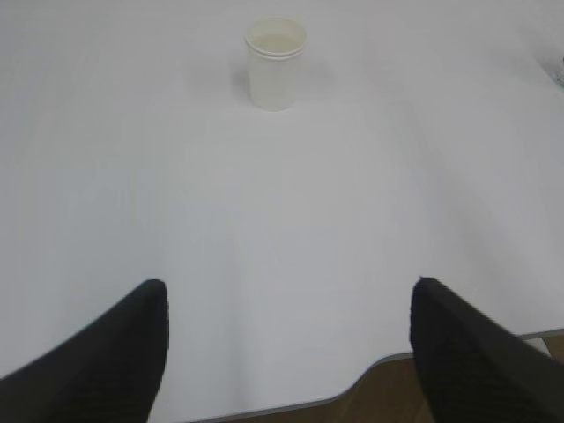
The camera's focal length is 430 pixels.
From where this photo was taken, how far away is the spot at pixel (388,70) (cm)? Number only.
60.2
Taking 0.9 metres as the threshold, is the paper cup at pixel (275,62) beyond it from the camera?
no
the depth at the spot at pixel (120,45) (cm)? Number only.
58.8
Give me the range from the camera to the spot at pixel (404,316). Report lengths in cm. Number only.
37.7
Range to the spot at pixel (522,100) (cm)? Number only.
58.4
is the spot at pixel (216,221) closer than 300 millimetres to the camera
no
